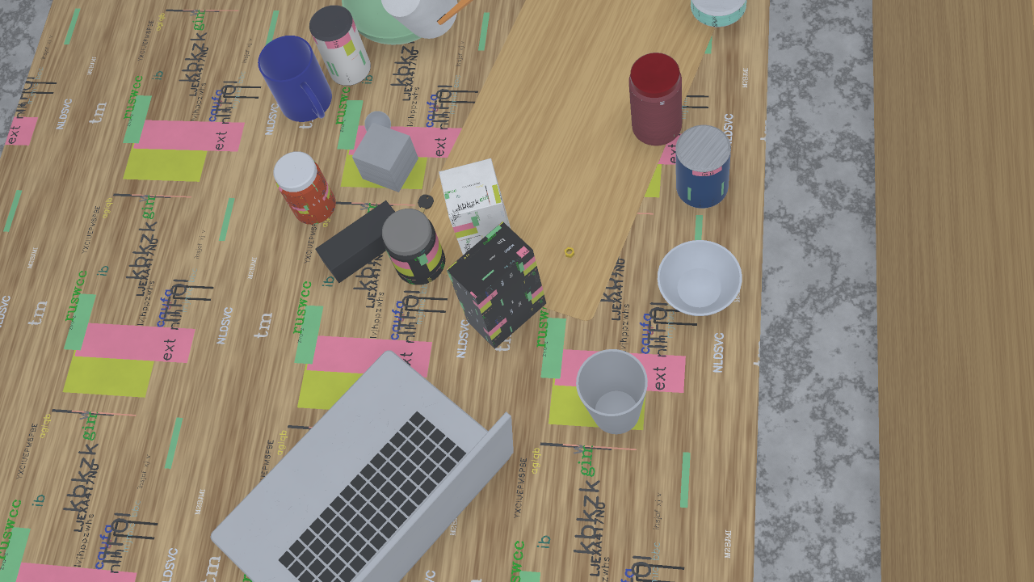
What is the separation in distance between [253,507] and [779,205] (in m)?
1.294

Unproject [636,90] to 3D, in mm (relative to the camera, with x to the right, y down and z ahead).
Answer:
(164, -276, 1638)

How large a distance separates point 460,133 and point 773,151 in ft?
2.978

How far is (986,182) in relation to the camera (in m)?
1.411

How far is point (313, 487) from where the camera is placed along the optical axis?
1574mm

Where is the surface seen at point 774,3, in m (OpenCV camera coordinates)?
(0.566, -0.632, 2.615)

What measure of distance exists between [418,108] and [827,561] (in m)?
1.067

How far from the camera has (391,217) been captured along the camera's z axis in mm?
1624

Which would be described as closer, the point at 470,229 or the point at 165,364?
the point at 470,229

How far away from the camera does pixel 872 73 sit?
2.508 meters

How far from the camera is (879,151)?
2359mm

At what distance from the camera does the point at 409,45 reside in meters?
1.877

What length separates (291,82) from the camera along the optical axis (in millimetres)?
1747

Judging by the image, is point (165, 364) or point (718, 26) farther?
point (718, 26)

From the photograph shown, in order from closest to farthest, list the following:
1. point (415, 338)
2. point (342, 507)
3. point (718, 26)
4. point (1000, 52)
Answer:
point (1000, 52)
point (342, 507)
point (415, 338)
point (718, 26)

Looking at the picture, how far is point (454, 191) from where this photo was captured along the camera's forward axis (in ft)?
5.026

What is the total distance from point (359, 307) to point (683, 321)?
1.500 feet
